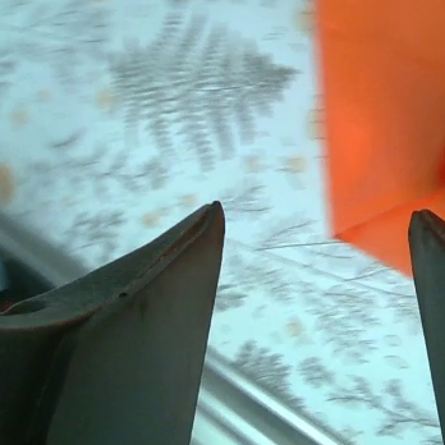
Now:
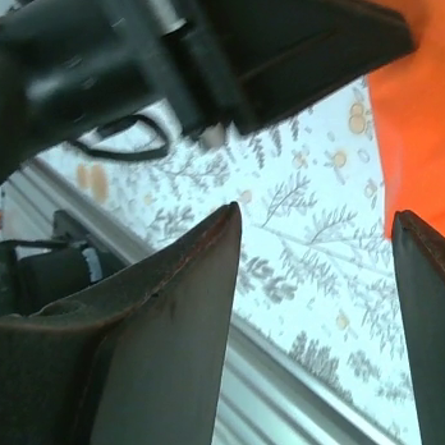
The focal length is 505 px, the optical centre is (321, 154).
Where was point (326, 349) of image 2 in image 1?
[275, 357]
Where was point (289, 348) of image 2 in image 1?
[232, 357]
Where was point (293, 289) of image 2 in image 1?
[240, 297]
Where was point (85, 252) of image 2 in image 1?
out of view
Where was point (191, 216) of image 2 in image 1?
[121, 221]
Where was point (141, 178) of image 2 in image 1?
[58, 179]
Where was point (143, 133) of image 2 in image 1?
[62, 130]
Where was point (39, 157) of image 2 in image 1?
out of view
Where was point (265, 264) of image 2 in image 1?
hidden
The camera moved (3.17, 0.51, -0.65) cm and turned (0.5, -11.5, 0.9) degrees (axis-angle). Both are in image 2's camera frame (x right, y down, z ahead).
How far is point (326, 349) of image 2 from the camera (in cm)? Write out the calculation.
Match in image 1: (275, 357)
Lens distortion: small
Corrected for the turn = (275, 357) rotated by (-0.5, 11.5, -0.9) degrees = (380, 363)
Shift in x = 380 - 326 = 54 px
Pixels from centre = 380 - 321 = 59 px
Depth = (focal length * move right - pixels from centre * move ahead) / shift = (505 * 3.17 - 59 * (-0.65)) / 54 = (1600.85 - (-38.35)) / 54 = 1639.2 / 54 = 30.4 cm
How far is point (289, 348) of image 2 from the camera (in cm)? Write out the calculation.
Match in image 1: (232, 357)
Lens distortion: small
Corrected for the turn = (232, 357) rotated by (-0.5, 11.5, -0.9) degrees = (337, 360)
Shift in x = 337 - 289 = 48 px
Pixels from centre = 337 - 321 = 16 px
Depth = (focal length * move right - pixels from centre * move ahead) / shift = (505 * 3.17 - 16 * (-0.65)) / 48 = (1600.85 - (-10.4)) / 48 = 1611.25 / 48 = 33.6 cm
